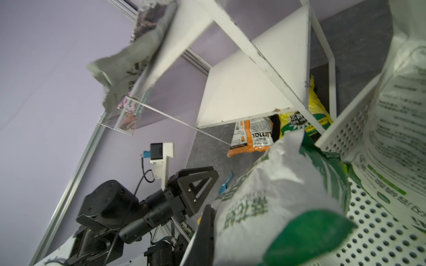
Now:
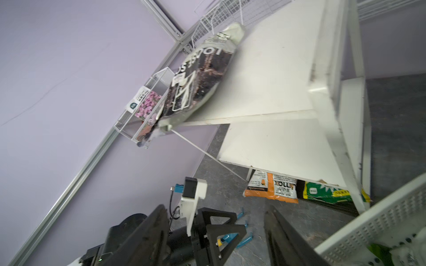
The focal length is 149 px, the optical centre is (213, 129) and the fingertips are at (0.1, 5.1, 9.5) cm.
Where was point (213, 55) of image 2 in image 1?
[148, 9]
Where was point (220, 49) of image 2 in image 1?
[155, 3]
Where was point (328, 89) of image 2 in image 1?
out of view
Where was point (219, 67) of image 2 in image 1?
[154, 18]
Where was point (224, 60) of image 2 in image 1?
[159, 12]
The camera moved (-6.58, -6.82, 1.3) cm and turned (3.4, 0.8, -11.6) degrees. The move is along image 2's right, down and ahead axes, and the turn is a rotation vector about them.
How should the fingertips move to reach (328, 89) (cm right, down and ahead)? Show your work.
Same point in image 1: out of view, so can't triangulate
Depth ≈ 9.2 cm
Right of the camera ≈ 7.1 cm
Down from the camera ≈ -2.3 cm
Offset = (right, down, depth) − fingertips = (7.1, -2.3, 9.2) − (0.1, 5.1, 9.5) = (7.0, -7.4, -0.3) cm
Between the fingers? no
